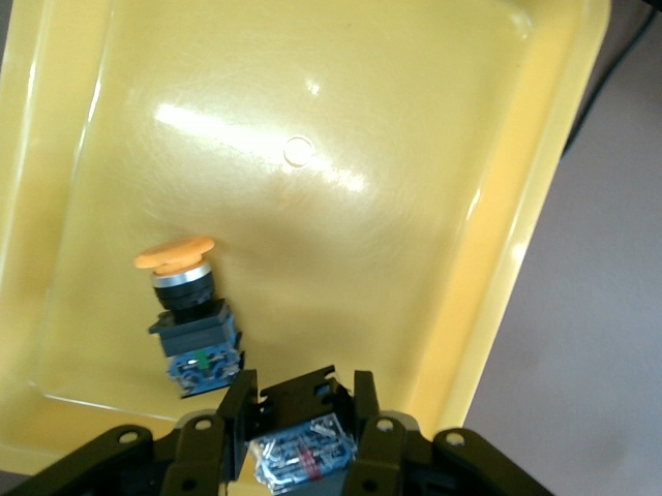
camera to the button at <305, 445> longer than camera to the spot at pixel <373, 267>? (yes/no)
No

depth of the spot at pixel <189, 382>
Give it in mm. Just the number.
208

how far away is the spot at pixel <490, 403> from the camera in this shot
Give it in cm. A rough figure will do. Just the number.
26

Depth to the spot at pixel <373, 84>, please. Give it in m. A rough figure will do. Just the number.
0.22

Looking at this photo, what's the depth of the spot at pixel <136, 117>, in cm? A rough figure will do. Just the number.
21

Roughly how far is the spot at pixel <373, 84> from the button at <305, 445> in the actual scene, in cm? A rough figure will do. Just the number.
18

